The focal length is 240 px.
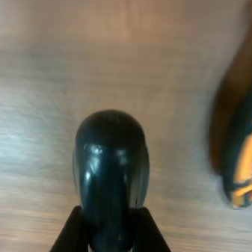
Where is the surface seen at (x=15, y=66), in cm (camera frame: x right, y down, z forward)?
(-5.4, -2.9, 11.6)

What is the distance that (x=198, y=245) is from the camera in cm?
17.5

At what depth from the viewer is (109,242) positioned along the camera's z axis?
7.5 centimetres

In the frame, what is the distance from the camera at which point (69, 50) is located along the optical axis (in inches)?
4.37

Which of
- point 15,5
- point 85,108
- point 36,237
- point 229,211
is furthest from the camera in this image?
point 36,237

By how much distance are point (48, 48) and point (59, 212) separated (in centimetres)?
11.3

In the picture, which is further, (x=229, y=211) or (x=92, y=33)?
(x=229, y=211)

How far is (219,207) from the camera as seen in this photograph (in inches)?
6.11

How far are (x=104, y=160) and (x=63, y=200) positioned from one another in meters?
0.110

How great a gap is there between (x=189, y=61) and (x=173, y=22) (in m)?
0.019

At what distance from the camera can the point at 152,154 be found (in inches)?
5.42

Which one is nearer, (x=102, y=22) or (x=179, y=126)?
(x=102, y=22)

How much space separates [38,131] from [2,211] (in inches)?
3.21

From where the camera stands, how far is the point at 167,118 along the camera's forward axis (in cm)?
12.6

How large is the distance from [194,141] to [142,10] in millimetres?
70

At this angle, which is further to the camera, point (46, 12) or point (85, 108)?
point (85, 108)

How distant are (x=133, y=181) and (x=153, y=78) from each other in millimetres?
60

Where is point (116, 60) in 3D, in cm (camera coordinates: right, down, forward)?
(-0.4, -3.0, 11.3)

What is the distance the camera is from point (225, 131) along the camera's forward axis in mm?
128

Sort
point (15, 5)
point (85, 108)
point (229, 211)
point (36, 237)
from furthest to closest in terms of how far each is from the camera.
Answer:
point (36, 237), point (229, 211), point (85, 108), point (15, 5)

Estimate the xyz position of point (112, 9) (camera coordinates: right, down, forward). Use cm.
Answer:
(-0.6, -4.9, 10.2)

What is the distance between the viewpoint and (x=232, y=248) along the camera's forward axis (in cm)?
17.4

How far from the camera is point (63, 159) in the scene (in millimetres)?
143
